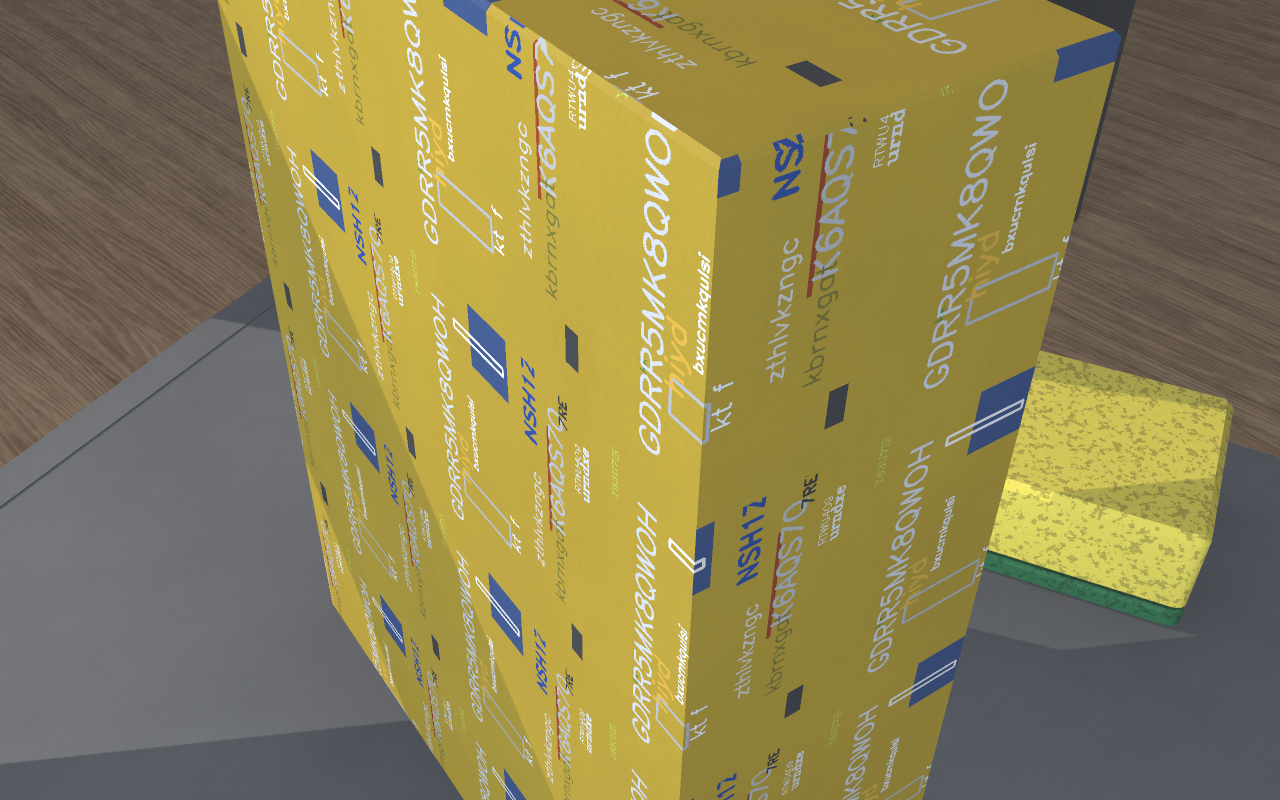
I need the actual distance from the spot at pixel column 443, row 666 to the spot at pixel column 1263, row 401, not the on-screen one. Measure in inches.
96.5 inches.
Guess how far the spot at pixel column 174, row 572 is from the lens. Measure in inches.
13.8 inches.
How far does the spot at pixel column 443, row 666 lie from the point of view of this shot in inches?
10.7 inches.
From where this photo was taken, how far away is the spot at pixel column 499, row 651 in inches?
9.3 inches.
